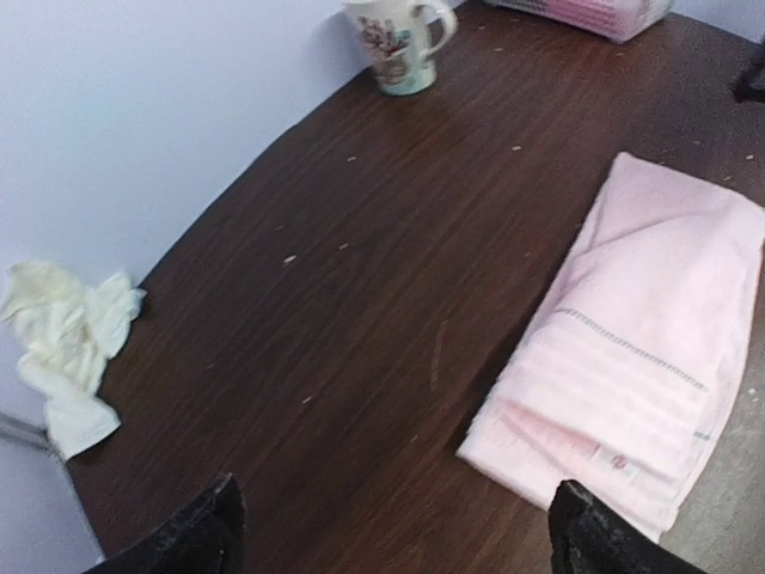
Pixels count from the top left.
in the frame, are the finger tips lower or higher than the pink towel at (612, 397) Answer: lower
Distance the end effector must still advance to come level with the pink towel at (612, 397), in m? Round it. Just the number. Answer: 0.12
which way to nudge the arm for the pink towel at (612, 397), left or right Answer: right
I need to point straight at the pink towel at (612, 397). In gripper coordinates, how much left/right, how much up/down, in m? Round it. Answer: right 0.14; down 0.07
